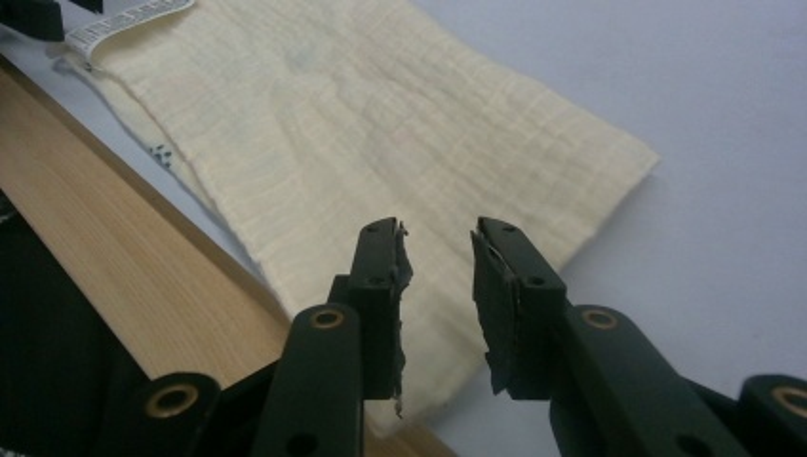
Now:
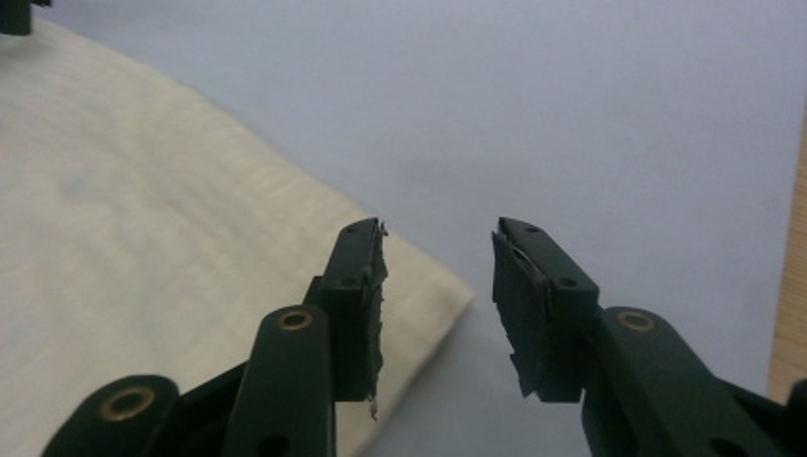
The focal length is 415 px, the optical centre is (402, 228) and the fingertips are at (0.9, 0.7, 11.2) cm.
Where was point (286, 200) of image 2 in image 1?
[490, 74]
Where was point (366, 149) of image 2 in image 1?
[550, 44]
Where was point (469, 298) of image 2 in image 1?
[653, 162]
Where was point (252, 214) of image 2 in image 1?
[464, 80]
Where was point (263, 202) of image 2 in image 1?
[470, 74]
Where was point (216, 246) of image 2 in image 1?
[431, 105]
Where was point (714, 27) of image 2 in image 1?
out of view
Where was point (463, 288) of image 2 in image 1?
[648, 151]
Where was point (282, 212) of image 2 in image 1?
[489, 81]
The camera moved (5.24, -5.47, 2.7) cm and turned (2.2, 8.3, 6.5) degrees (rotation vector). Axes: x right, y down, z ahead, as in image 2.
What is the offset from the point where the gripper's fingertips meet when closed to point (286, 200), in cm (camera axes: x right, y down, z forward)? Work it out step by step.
Same point in image 1: (490, 74)
Lens distortion: small
Corrected for the turn = (490, 74) rotated by (-2.2, -8.3, -6.5) degrees = (412, 89)
Parallax in x = 412 - 286 = 126 px
Pixels from centre = 412 - 402 = 10 px
Depth = (focal length * move right - pixels from centre * move ahead) / parallax = (415 * 5.24 - 10 * 2.7) / 126 = (2174.6 - 27) / 126 = 2147.6 / 126 = 17.0 cm
Right of the camera = (x - centre x) * depth / focal length = (286 - 402) * 17.0 / 415 = -4.8 cm
Down from the camera = (y - centre y) * depth / focal length = (200 - 228) * 17.0 / 415 = -1.1 cm
From the fingertips = (right, down, depth) - fingertips = (-4.8, -1.1, 17.0) - (0.9, 0.7, 11.2) = (-5.7, -1.8, 5.8) cm
Would closing now pinch that exact spot? no
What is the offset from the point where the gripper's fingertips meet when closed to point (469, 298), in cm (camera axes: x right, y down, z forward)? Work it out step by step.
Same point in image 1: (653, 162)
Lens distortion: small
Corrected for the turn = (653, 162) rotated by (-2.2, -8.3, -6.5) degrees = (569, 160)
Parallax in y = 160 - 298 = -138 px
Pixels from centre = 160 - 228 = -68 px
Depth = (focal length * move down - pixels from centre * move ahead) / parallax = (415 * (-5.47) - (-68) * 2.7) / (-138) = (-2270.05 - (-183.6)) / (-138) = -2086.45 / (-138) = 15.1 cm
Right of the camera = (x - centre x) * depth / focal length = (469 - 402) * 15.1 / 415 = 2.4 cm
Down from the camera = (y - centre y) * depth / focal length = (298 - 228) * 15.1 / 415 = 2.5 cm
From the fingertips = (right, down, depth) - fingertips = (2.4, 2.5, 15.1) - (0.9, 0.7, 11.2) = (1.5, 1.8, 3.9) cm
Would closing now pinch that exact spot? no
